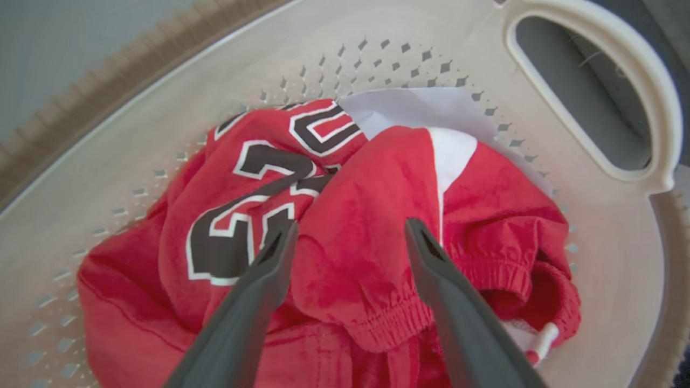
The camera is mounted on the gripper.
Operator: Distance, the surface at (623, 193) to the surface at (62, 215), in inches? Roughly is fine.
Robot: 11
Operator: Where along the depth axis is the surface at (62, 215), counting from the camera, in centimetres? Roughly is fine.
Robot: 11
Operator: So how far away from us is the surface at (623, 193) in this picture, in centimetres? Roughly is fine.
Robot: 13
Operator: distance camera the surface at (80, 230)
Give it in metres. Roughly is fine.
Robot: 0.12
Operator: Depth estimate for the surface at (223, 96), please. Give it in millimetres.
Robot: 134
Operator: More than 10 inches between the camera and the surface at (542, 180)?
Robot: Nope.
